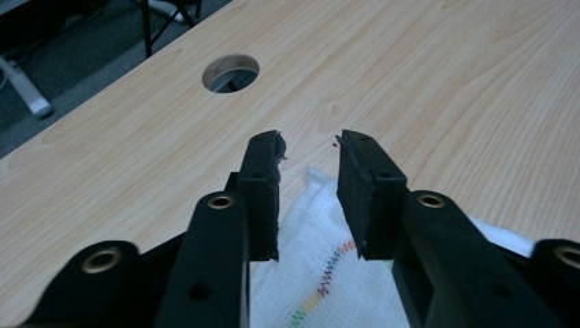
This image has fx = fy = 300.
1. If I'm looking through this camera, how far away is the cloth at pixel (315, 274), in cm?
Somewhere near 15.5 centimeters.
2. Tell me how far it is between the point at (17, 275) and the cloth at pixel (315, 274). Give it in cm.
approx 17.4 centimeters
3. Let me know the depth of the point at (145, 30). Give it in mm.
Its depth is about 1026 millimeters.
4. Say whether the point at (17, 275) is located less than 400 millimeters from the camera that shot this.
Yes.
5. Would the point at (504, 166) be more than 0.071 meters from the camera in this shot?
Yes.
